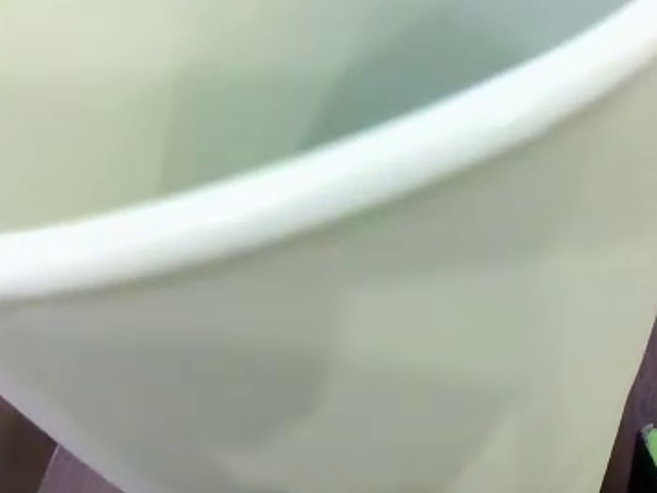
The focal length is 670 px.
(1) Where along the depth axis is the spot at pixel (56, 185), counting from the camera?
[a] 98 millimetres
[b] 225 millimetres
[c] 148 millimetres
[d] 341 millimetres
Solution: a
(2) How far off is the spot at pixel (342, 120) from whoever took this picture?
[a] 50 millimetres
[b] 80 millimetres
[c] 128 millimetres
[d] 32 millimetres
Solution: c
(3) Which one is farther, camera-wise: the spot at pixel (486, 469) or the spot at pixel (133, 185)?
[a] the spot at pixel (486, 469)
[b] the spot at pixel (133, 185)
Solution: b
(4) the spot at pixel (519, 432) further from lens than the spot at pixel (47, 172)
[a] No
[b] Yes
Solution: a
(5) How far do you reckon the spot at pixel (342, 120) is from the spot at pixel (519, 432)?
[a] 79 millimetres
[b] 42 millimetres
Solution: a
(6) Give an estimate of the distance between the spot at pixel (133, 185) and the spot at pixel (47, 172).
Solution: 17 millimetres
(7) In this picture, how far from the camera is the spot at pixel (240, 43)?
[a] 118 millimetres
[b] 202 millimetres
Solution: a
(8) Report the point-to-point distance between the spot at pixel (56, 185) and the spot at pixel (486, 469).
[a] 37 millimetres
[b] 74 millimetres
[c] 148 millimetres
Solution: b
